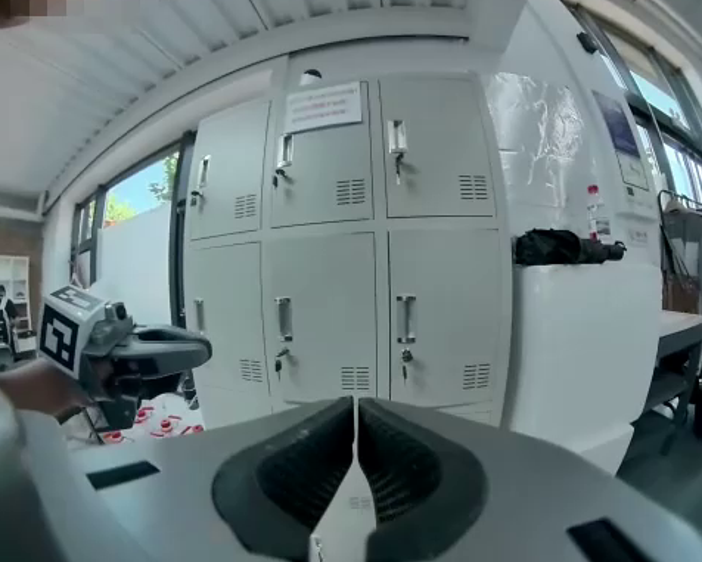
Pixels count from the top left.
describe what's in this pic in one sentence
A wrist or hand-held gripper camera faces a bank of grey metal lockers with keys in some of the locks, with another gripper device bearing a black-and-white marker at left and a white box-like unit with a black item on top at right.
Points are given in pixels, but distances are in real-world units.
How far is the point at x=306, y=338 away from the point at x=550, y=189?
They're about 837 mm apart.
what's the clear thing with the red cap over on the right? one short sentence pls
It's a plastic bottle.
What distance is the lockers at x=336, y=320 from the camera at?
535 mm, roughly.
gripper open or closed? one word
Closed
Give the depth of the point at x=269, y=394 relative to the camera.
Roughly 571 mm.
